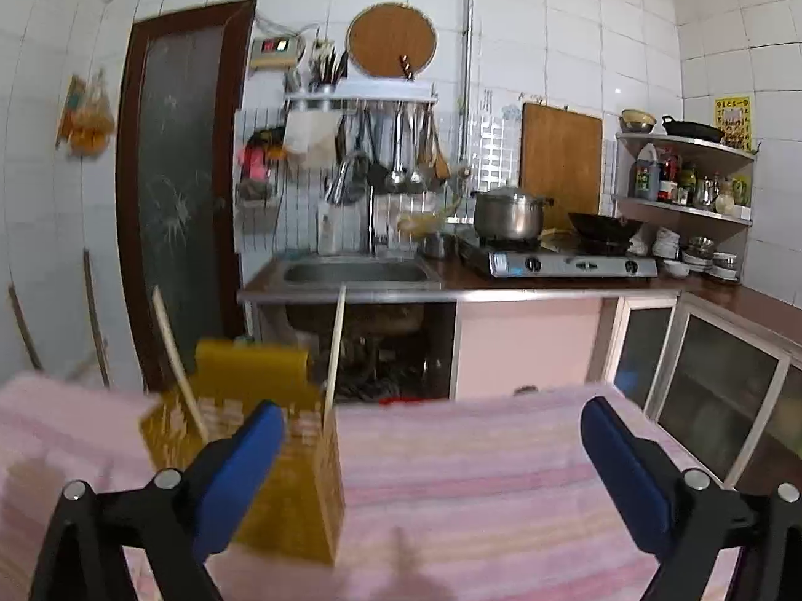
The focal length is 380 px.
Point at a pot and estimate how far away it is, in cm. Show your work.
Position in the image: (508, 214)
Opposite edges: (474, 213), (543, 213)
Span in pixels = 543 - 474 = 69 px
Real span ~ 23.7 cm
Depth = focal length * real span / span in pixels = 380 * 23.7 / 69 = 130.5 cm
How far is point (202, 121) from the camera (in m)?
1.272
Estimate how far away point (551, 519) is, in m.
0.307
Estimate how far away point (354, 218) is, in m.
1.463
